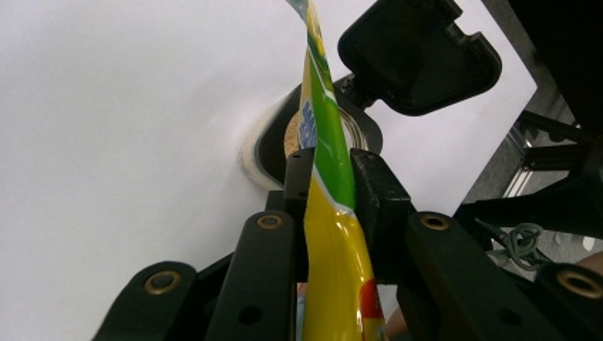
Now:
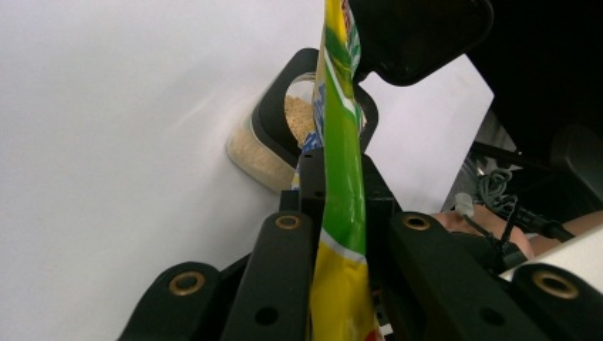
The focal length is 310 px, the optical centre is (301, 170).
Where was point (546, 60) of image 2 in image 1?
out of view
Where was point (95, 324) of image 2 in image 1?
hidden
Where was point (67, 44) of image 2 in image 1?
[96, 66]
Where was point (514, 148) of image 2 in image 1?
[572, 120]
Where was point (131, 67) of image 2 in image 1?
[152, 84]
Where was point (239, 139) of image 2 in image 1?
[250, 156]
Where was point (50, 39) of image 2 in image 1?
[81, 62]
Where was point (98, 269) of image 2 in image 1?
[130, 265]
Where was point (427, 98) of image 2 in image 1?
hidden
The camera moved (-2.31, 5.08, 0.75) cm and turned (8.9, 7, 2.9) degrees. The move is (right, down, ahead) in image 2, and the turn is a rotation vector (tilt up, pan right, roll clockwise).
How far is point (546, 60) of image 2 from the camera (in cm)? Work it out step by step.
Match in image 1: out of view, so can't triangulate
Estimated depth ≈ 98.3 cm
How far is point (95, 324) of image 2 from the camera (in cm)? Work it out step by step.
Match in image 1: hidden, so can't triangulate
Estimated depth ≈ 18.8 cm
